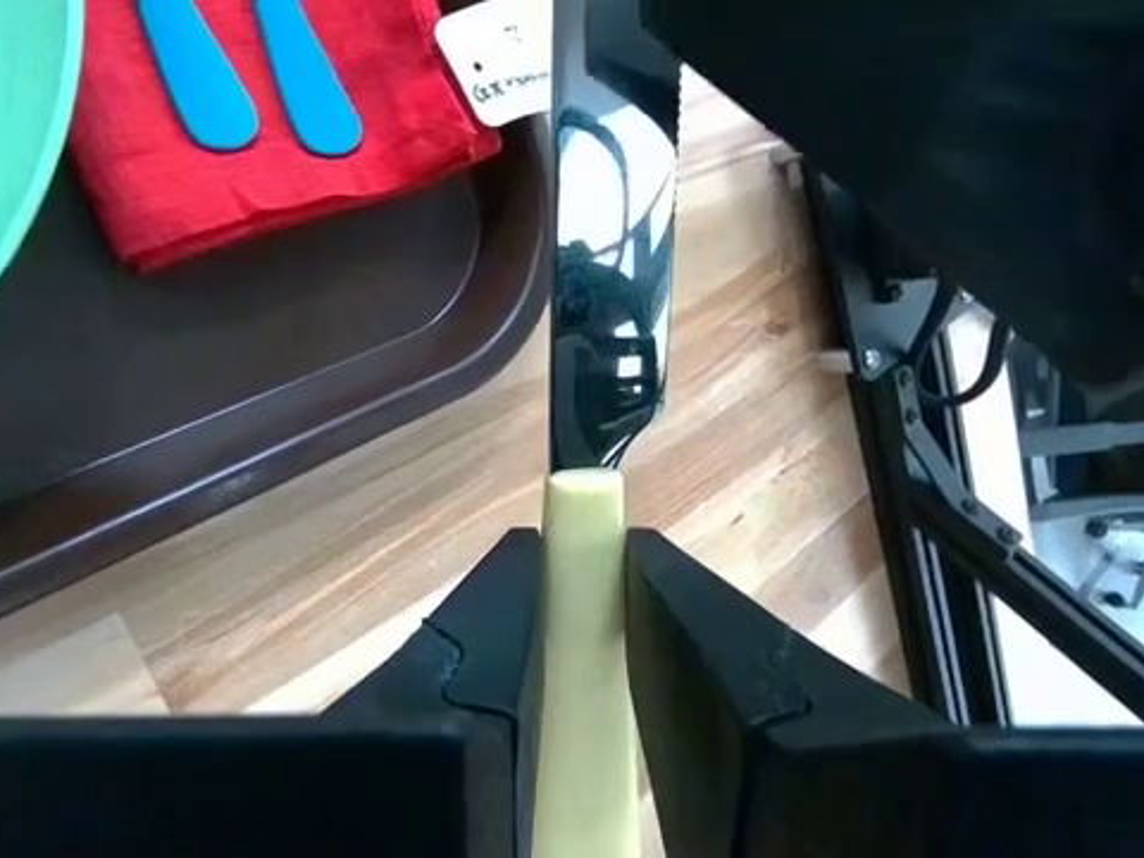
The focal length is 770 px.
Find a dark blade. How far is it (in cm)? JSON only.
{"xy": [616, 67], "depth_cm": 10.3}
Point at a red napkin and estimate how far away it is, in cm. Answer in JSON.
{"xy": [187, 201], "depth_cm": 19.7}
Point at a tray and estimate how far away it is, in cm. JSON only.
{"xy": [132, 396], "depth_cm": 20.4}
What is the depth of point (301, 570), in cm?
23.8
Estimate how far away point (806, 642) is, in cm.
7.1
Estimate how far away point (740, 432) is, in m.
0.363
